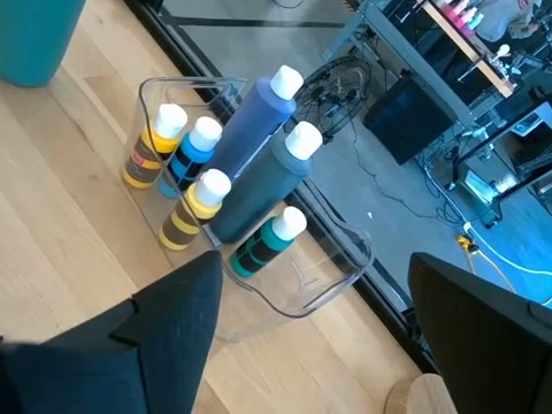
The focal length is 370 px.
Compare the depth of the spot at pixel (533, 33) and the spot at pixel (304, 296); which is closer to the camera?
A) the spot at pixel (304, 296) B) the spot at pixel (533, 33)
A)
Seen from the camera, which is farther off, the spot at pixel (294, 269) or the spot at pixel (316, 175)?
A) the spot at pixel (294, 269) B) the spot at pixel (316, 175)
B)
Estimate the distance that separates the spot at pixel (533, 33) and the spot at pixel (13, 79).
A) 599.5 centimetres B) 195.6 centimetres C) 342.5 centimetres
C)
